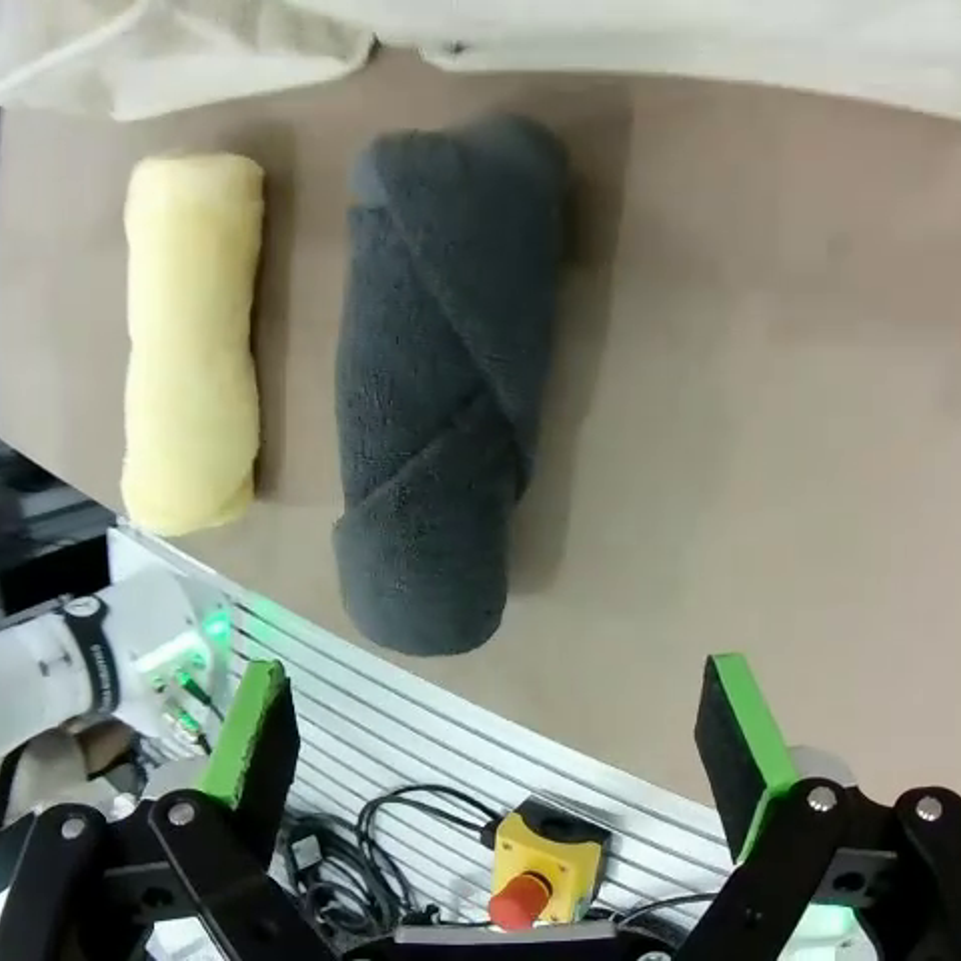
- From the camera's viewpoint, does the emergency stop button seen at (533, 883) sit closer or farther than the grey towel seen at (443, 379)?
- farther
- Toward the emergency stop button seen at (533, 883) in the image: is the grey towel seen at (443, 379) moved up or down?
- down
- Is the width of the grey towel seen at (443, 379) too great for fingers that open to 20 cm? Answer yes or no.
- no
